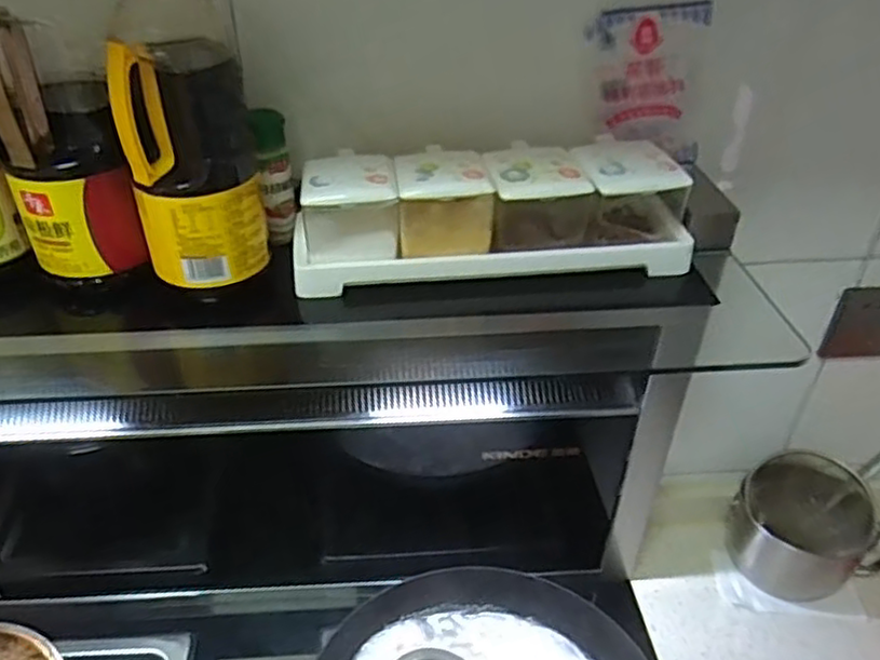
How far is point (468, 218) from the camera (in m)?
0.529
